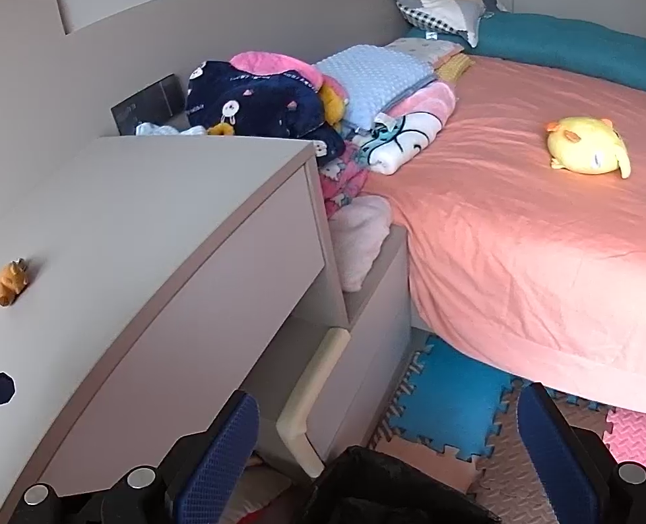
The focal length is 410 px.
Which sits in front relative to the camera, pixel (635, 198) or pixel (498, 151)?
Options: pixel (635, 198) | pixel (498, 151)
pixel (635, 198)
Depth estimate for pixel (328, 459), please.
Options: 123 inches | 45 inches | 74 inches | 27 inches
27 inches
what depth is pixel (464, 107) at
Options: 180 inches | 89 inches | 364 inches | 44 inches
44 inches
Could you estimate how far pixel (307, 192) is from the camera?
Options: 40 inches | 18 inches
18 inches
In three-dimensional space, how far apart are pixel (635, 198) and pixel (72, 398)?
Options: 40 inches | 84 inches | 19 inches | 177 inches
40 inches
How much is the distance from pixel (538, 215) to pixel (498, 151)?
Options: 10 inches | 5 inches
10 inches
